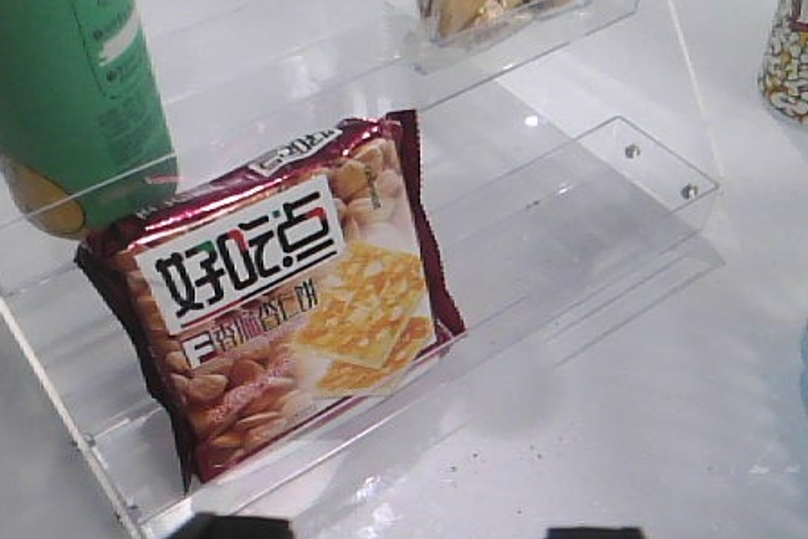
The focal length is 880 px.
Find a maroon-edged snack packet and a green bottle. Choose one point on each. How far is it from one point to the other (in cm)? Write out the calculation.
Maroon-edged snack packet: pixel (278, 294), depth ≈ 35.2 cm
Green bottle: pixel (51, 56), depth ≈ 29.1 cm
Difference across the image ≈ 9.6 cm
Depth difference = 35.2 - 29.1 = 6.1 cm
Total distance = √(difference across the image² + depth difference²) = √(9.6² + 6.1²) = 11.4 cm
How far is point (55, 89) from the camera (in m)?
0.300
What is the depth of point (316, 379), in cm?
38.2
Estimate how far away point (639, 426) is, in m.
0.422
